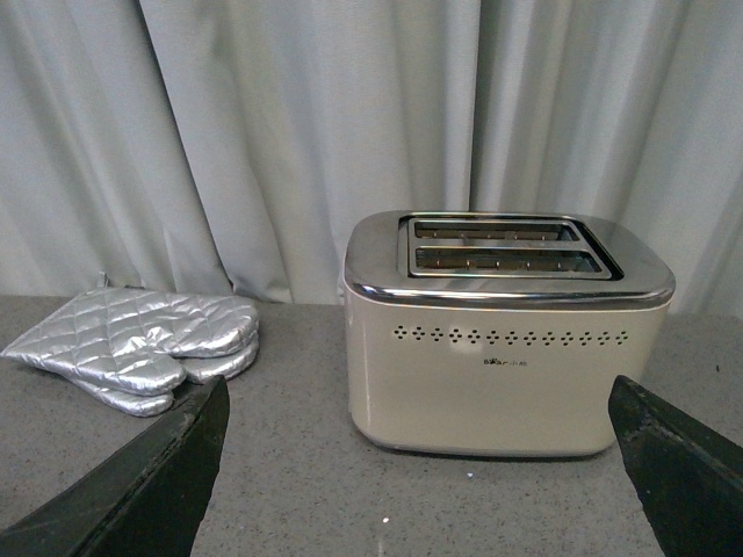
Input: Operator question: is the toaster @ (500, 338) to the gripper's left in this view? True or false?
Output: false
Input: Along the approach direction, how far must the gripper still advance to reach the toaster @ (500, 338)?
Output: 7.7 in
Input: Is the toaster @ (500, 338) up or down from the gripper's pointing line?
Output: down
